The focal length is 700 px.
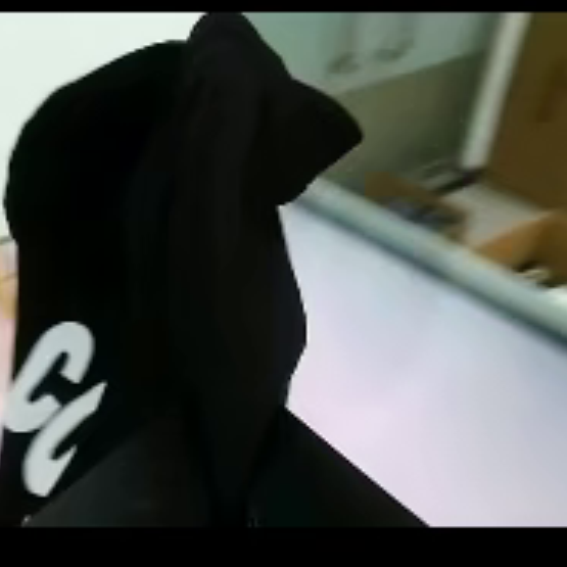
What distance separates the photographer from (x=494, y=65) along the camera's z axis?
2376mm

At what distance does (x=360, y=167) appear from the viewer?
2.208m

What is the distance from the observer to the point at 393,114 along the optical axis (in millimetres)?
2208

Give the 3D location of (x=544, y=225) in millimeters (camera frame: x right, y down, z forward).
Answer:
(689, -154, 1944)

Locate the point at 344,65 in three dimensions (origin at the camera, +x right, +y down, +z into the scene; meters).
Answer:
(0.166, -0.598, 1.972)

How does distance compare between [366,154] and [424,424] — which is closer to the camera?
[424,424]

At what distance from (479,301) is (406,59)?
127.7cm

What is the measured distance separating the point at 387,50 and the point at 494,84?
20.36 inches

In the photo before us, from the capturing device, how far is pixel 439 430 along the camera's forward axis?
2.685 feet

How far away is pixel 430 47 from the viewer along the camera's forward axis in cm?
219.3

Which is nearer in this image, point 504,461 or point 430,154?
point 504,461

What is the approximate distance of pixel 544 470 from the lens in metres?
0.772

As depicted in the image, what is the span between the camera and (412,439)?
808 mm

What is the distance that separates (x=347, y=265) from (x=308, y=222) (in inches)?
6.34

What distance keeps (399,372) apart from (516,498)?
0.221m

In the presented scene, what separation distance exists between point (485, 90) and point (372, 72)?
0.553 meters

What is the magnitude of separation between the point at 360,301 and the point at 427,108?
143.7cm

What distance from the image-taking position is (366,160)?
2.216 metres

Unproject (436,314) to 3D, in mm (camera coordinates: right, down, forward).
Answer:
(218, 44, 1026)

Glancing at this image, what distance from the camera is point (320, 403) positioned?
860 mm
